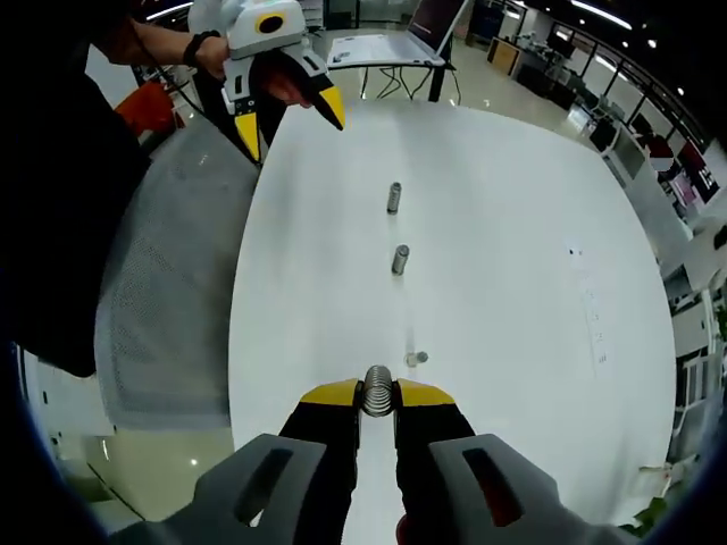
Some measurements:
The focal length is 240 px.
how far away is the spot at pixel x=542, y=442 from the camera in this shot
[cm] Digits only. 22.0
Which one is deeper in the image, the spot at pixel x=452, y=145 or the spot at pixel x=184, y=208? spot at pixel x=452, y=145
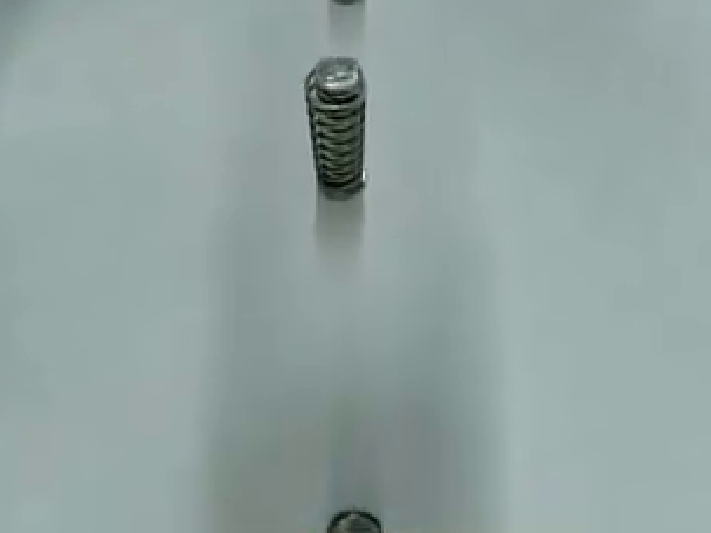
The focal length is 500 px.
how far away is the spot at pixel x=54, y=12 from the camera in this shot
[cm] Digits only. 20.6
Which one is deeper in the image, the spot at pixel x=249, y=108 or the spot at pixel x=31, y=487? spot at pixel x=249, y=108
